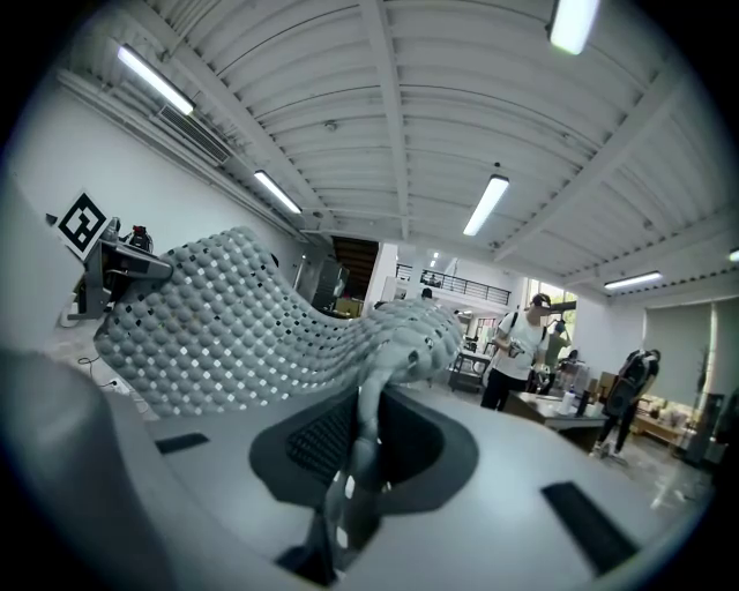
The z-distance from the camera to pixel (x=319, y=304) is 391.6 centimetres.
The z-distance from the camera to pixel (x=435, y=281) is 523.6 centimetres.
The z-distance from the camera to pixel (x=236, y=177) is 241.2 centimetres.
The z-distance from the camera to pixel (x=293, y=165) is 205.8 centimetres.
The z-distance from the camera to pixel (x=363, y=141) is 149.9 centimetres.
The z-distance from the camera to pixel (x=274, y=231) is 379.1 centimetres.
